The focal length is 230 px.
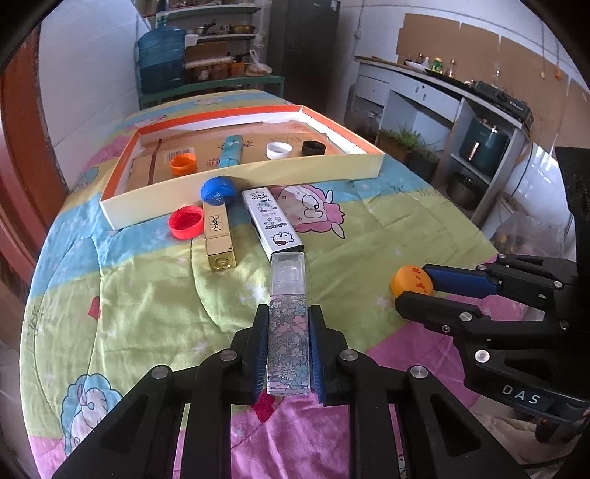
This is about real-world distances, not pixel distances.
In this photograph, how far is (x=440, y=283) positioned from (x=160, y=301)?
0.190 meters

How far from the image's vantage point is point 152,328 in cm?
11.4

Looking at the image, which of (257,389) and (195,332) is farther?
(195,332)

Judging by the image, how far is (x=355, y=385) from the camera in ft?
0.210

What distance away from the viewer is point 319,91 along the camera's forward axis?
2.006 metres

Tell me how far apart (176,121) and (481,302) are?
46.0 centimetres

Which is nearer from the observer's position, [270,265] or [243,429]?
[243,429]

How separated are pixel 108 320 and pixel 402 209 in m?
0.278

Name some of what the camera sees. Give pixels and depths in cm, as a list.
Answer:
- gold box (219,239): 14.6 cm
- blue cap (218,189): 17.2 cm
- white box (273,224): 16.7 cm
- red cap (186,222): 17.0 cm
- desk (148,294): 12.9 cm

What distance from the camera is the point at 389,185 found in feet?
0.813

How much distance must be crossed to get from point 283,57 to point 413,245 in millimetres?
2313

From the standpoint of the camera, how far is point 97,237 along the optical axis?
0.155 metres

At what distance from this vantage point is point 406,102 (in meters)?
1.157

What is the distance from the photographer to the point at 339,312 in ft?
0.442

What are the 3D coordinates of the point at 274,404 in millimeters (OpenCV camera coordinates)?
(-8, 77, 97)

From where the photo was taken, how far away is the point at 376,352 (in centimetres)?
11.7

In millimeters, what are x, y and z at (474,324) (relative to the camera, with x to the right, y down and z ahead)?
(88, 35, 79)

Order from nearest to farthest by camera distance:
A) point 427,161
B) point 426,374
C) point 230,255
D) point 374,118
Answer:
point 426,374 → point 230,255 → point 427,161 → point 374,118
